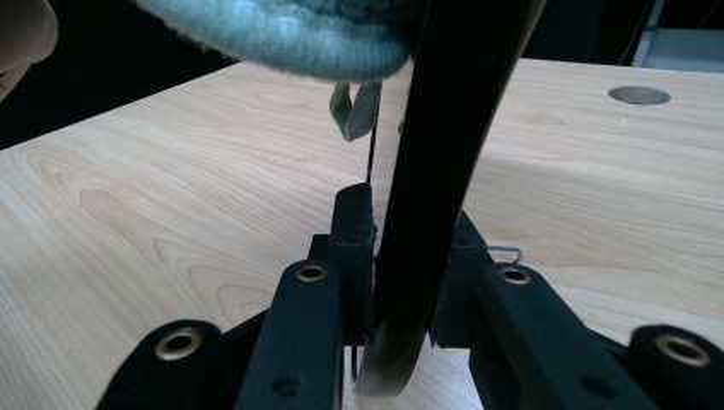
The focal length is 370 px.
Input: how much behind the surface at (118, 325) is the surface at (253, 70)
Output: 37 centimetres
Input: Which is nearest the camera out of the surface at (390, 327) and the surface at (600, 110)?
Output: the surface at (390, 327)
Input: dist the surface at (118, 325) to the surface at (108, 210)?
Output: 13 centimetres
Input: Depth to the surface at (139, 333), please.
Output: 19 centimetres
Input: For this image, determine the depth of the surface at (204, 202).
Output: 28 centimetres
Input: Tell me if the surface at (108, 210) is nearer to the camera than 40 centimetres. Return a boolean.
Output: true
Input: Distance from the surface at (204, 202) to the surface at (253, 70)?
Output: 35 centimetres
